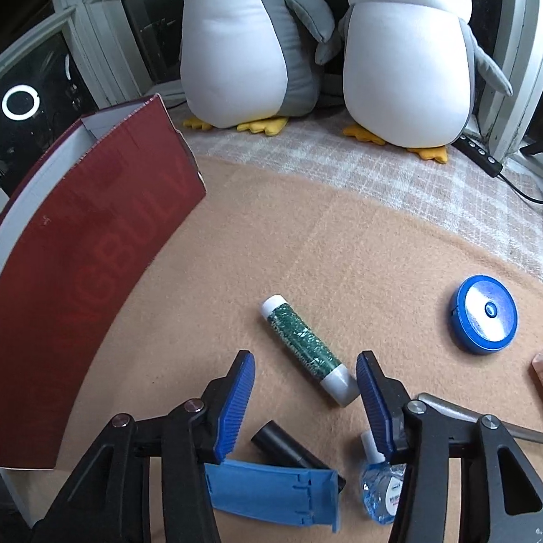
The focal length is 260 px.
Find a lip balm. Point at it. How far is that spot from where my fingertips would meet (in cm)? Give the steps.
Where the fingertips would meet: at (307, 361), depth ≈ 12.9 cm
Lip balm: at (329, 372), depth ≈ 12.0 cm
Forward = object depth − fingertip depth = 12.0 − 12.9 = -0.9 cm
Right of the fingertips ≈ 1.1 cm
Down from the fingertips ≈ 0.3 cm
Distance = √(forward² + right² + down²) = √((-0.9)² + 1.1² + 0.3²) = 1.5 cm
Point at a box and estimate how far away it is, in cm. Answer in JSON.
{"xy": [90, 215], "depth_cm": 10.9}
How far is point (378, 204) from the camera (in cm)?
17.7
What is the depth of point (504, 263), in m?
0.151
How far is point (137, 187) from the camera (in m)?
0.133
